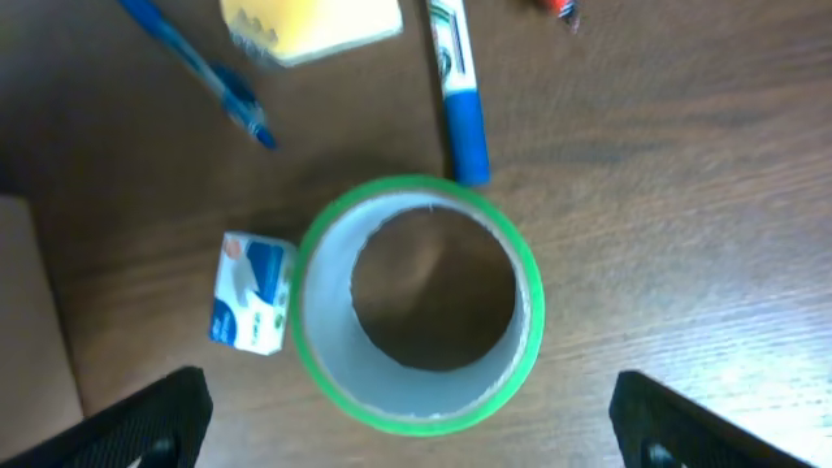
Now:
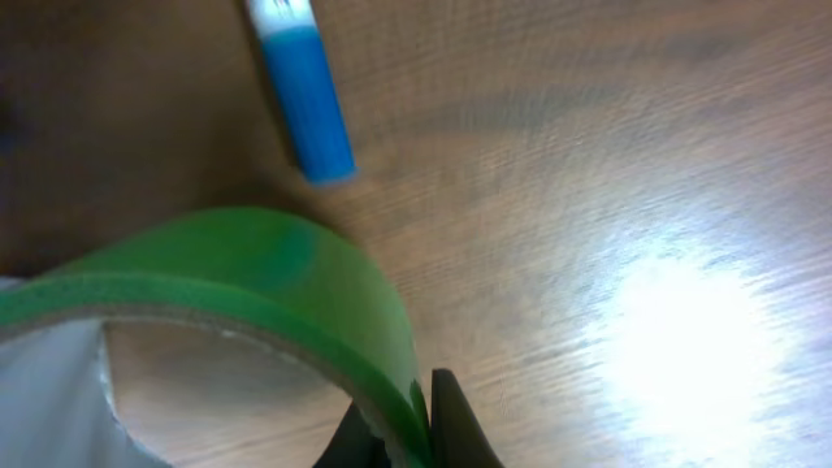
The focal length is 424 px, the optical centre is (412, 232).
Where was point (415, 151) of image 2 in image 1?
[530, 174]
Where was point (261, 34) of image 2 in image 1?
[445, 92]
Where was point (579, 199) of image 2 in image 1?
[645, 216]
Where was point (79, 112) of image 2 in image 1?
[322, 135]
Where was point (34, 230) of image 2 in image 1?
[273, 206]
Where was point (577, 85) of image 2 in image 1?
[644, 139]
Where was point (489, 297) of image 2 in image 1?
[575, 283]
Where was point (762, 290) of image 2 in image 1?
[801, 301]
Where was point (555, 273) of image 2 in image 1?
[627, 270]
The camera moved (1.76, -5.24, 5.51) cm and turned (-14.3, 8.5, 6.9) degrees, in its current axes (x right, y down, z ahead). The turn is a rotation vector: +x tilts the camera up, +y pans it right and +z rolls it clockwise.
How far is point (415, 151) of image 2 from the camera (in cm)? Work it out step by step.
Match in image 1: (530, 174)
Lens distortion: small
Corrected for the turn = (530, 174) rotated by (14.3, -8.5, -6.9) degrees = (456, 53)
Parallax in y = 53 - 151 = -98 px
Pixels from centre = 53 - 232 = -179 px
Depth = (focal length × move down - pixels from centre × move ahead) / parallax = (424 × (-5.24) - (-179) × 5.51) / (-98) = (-2221.76 - (-986.29)) / (-98) = -1235.47 / (-98) = 12.6 cm
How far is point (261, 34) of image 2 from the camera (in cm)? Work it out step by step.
Match in image 1: (445, 92)
Lens distortion: small
Corrected for the turn = (445, 92) rotated by (14.3, -8.5, -6.9) degrees = (356, -39)
Parallax in x = 356 - 261 = 95 px
Pixels from centre = 356 - 412 = -56 px
Depth = (focal length × move right - pixels from centre × move ahead) / parallax = (424 × 1.76 - (-56) × 5.51) / 95 = (746.24 - (-308.56)) / 95 = 1054.8 / 95 = 11.1 cm
